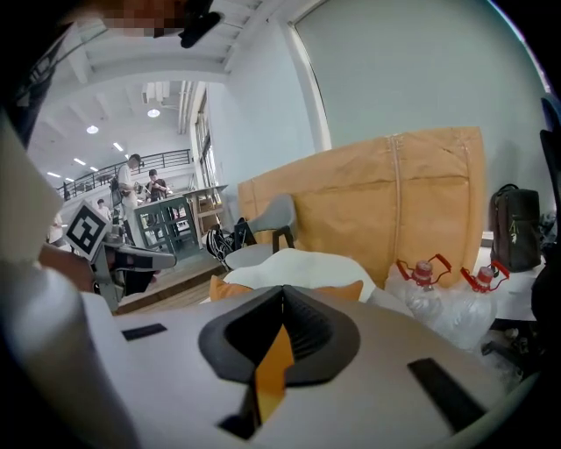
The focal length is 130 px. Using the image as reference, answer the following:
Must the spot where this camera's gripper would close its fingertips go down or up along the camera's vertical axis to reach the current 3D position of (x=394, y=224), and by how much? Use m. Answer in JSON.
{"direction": "up", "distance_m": 0.041}

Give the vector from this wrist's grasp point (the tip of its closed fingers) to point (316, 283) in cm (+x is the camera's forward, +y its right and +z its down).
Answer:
(33.7, 13.4, 17.1)

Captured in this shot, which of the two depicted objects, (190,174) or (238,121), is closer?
(238,121)

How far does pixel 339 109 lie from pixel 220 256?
1.637m

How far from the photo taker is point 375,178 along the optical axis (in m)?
0.525

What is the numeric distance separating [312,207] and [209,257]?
4.450ft

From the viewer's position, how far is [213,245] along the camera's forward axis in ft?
4.225

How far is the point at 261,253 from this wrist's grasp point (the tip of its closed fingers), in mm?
777

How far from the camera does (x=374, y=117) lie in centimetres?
57.7

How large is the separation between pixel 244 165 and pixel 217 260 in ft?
3.901

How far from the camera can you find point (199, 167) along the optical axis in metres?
5.267

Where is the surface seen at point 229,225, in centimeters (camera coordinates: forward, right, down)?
(182.7, -73.8, 6.1)

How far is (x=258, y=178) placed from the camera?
1247mm

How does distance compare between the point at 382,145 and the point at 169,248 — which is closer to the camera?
the point at 382,145

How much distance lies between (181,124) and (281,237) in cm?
785.0

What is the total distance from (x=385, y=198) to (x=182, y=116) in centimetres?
787.2

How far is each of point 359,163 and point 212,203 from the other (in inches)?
110.19

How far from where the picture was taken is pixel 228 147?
1804 millimetres

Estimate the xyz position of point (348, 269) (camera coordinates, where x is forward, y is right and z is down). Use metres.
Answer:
(0.409, 0.231, 0.164)

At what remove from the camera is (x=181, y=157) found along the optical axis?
5.609 meters

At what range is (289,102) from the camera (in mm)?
791

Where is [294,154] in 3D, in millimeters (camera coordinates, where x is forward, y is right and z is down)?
(926, 100, -500)

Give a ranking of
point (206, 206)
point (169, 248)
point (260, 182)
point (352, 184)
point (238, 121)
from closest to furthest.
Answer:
point (352, 184)
point (260, 182)
point (238, 121)
point (169, 248)
point (206, 206)

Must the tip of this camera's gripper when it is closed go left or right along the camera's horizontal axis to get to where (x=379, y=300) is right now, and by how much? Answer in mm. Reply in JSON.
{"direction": "right", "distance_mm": 316}

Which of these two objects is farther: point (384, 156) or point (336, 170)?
point (336, 170)

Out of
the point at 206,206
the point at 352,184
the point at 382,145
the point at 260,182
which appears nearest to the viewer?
the point at 382,145

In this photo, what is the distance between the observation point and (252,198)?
1.416 metres
